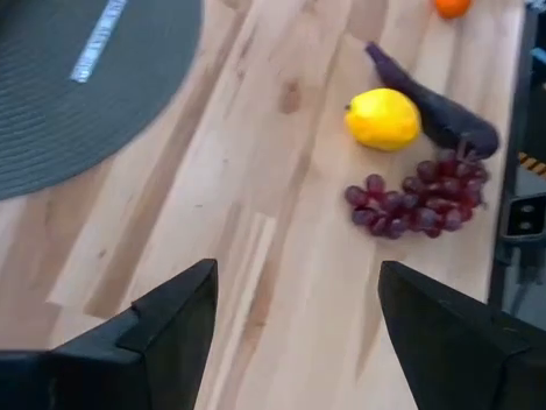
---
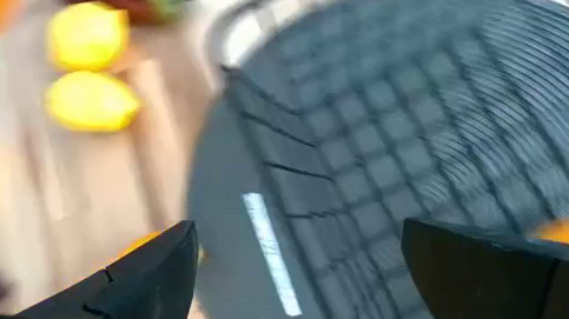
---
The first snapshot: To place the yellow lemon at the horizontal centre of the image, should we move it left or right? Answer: left
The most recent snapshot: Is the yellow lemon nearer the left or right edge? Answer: left
